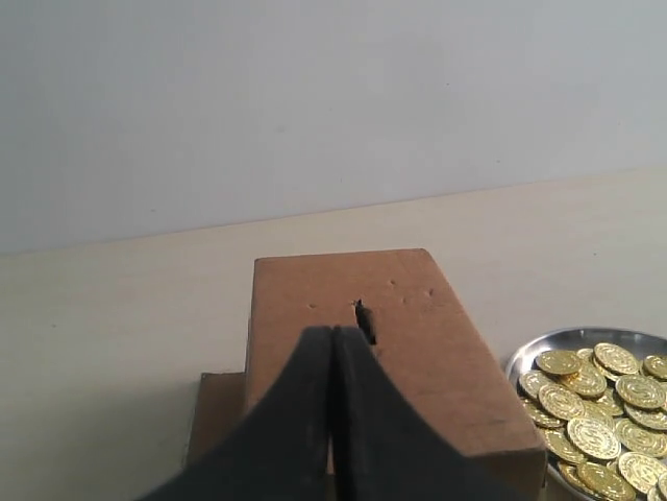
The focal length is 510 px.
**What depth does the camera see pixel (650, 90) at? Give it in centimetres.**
Around 78.7 centimetres

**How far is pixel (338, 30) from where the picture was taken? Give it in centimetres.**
Around 61.2 centimetres

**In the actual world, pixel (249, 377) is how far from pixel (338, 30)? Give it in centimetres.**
Around 46.7 centimetres

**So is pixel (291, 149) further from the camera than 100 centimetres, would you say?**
Nope

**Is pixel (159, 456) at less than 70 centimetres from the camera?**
Yep

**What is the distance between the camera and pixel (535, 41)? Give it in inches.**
Around 27.3 inches

